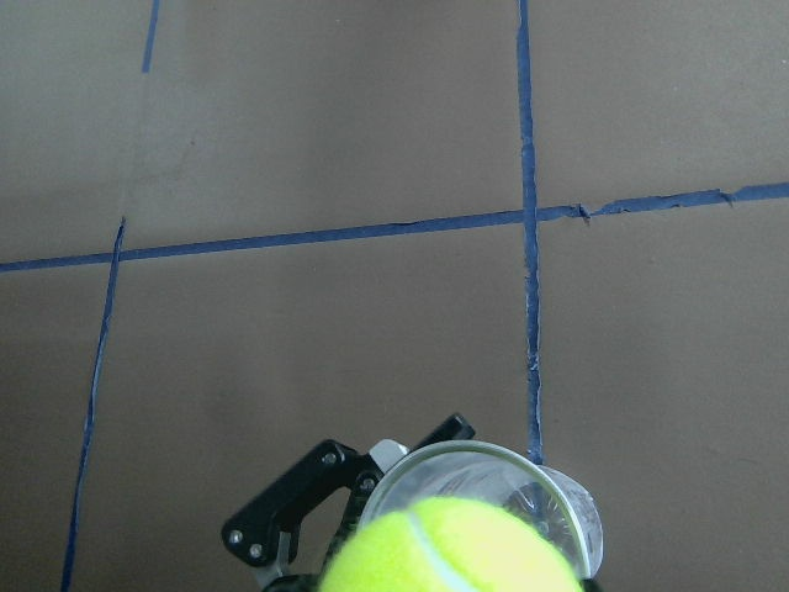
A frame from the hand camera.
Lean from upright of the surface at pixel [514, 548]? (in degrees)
46
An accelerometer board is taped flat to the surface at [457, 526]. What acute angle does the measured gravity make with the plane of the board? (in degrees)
42
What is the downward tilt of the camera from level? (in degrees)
65
